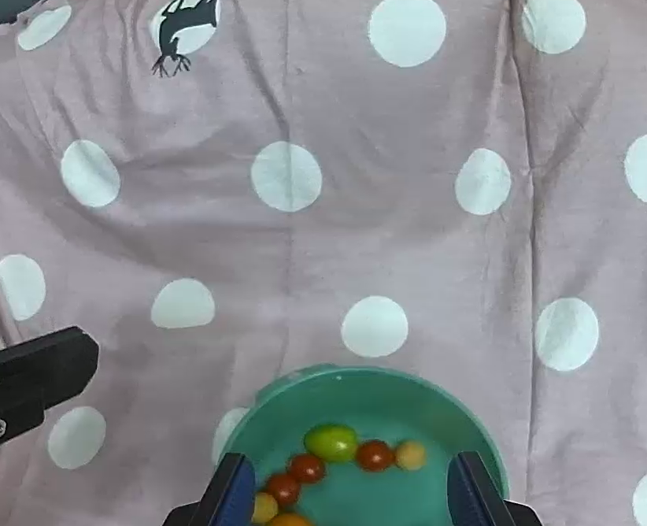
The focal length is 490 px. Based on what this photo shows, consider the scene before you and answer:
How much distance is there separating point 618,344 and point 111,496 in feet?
1.626

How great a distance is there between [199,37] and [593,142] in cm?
38.2

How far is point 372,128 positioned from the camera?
0.434 m

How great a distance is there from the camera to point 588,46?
0.389 m

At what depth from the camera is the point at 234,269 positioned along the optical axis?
20.05 inches

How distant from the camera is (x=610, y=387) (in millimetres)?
390

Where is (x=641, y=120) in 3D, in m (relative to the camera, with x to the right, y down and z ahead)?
(0.302, -0.152, 0.386)

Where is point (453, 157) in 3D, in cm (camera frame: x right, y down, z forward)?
(12.6, -10.7, 46.0)

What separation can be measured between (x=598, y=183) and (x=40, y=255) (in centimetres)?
58.9

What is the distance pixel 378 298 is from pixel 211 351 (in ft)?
0.596

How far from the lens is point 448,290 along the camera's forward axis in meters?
0.493

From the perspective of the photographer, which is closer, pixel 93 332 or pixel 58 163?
pixel 58 163

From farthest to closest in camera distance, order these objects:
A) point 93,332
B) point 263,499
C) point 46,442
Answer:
point 93,332 > point 46,442 > point 263,499

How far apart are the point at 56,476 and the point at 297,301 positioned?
1.024 ft

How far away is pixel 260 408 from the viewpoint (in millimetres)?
348

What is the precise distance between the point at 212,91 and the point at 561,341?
1.323 feet

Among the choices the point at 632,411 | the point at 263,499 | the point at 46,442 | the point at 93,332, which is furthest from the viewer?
the point at 93,332

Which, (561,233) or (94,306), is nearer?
(561,233)

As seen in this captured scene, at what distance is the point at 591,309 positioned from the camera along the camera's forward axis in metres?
0.415

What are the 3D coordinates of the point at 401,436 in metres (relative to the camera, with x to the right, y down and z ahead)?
(0.066, 0.146, 0.388)

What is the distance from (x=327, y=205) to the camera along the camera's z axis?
475 mm

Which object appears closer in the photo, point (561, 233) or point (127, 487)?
point (127, 487)

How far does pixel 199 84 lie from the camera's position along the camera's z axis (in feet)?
1.368
